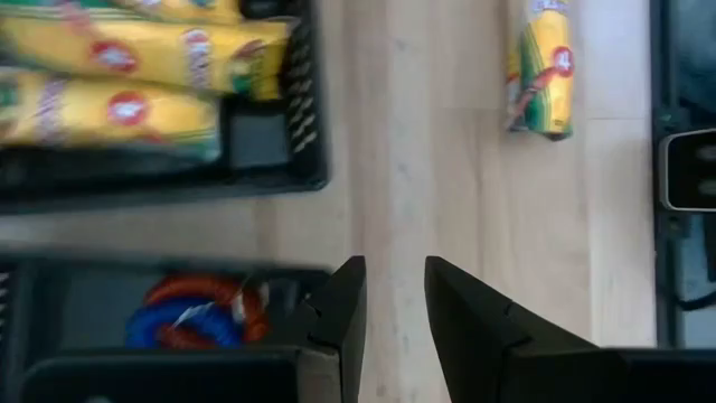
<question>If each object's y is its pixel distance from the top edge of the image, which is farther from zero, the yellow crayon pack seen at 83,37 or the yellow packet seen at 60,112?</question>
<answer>the yellow packet</answer>
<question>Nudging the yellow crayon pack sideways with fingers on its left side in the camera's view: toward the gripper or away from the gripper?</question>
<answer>toward the gripper</answer>
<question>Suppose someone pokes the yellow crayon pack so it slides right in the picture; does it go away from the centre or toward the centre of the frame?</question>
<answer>toward the centre</answer>
